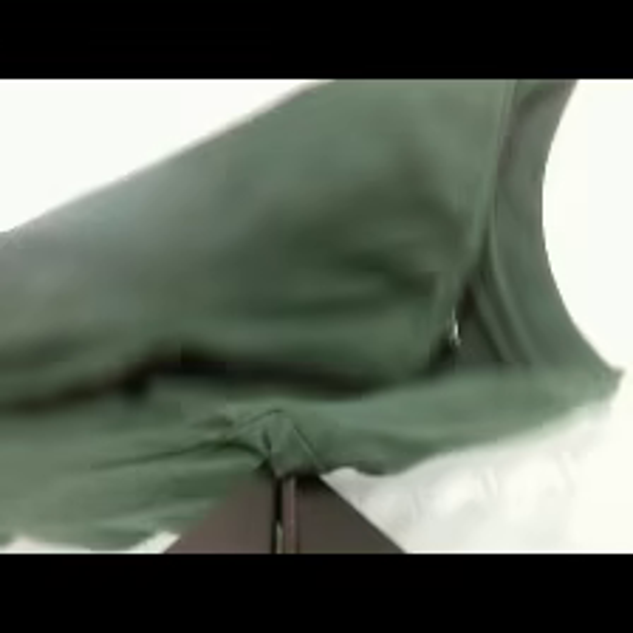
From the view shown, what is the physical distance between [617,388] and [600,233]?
0.230 feet

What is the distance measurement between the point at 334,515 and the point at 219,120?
30.7cm

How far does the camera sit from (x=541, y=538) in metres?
0.292

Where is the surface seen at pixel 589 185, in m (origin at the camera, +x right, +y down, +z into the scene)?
(0.143, -0.076, 0.296)

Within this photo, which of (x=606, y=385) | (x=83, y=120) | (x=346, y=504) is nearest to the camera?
(x=346, y=504)

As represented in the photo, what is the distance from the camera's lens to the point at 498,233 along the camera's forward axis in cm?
30.4

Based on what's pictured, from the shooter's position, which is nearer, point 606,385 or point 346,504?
point 346,504

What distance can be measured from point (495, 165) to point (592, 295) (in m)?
0.074

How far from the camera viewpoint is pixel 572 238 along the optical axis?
29.7 cm

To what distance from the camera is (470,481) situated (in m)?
0.308

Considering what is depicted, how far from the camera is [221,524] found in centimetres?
14.4

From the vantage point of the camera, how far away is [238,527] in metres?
0.143

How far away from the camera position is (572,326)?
11.51 inches

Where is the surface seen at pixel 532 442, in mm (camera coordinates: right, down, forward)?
(118, 42, 297)

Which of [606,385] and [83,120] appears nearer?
[606,385]

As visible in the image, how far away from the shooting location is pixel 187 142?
403 millimetres

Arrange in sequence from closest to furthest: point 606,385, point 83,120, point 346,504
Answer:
point 346,504 < point 606,385 < point 83,120

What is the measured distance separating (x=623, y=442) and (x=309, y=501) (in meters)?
0.187

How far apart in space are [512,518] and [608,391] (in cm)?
7.1

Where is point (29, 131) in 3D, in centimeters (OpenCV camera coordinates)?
(-17.7, -15.9, 46.9)

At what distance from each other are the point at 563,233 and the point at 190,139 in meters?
0.226

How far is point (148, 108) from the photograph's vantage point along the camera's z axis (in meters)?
0.421

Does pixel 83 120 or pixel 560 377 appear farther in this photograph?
pixel 83 120
